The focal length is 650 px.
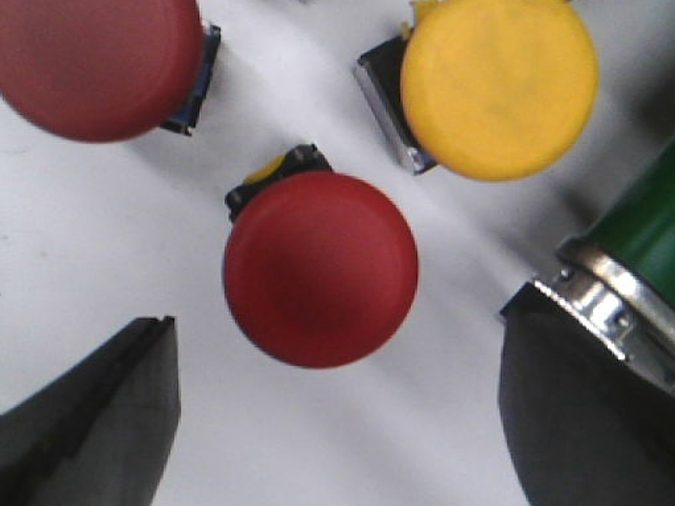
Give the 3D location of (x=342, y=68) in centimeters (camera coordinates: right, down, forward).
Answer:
(0.2, -5.6, 19.2)

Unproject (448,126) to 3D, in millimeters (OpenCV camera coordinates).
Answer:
(22, -25, 124)

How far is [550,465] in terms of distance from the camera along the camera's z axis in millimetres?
104

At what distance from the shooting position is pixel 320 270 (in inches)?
4.95

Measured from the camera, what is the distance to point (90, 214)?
192 mm

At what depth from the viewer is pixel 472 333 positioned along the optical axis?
212mm

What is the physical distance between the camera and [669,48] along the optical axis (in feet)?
0.651

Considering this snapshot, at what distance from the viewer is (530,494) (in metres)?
0.112

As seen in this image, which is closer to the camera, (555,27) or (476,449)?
(555,27)

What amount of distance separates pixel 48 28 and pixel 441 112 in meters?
0.073

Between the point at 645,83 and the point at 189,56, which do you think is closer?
the point at 189,56

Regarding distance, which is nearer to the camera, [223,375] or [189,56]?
[189,56]

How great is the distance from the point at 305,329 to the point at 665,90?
147 millimetres

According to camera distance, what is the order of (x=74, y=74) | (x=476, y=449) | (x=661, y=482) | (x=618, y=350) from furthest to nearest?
(x=476, y=449) > (x=618, y=350) > (x=74, y=74) > (x=661, y=482)

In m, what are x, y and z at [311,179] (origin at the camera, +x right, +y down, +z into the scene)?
(-0.005, -0.014, 0.125)

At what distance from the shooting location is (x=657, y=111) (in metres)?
0.202

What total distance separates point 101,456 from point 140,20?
73 millimetres

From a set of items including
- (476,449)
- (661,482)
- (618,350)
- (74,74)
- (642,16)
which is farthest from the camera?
(476,449)

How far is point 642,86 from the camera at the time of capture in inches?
7.87

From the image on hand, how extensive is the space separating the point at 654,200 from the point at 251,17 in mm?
119

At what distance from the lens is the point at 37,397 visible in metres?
0.086

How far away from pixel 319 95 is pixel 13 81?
9.6cm

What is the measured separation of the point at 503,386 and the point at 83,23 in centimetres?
10.1
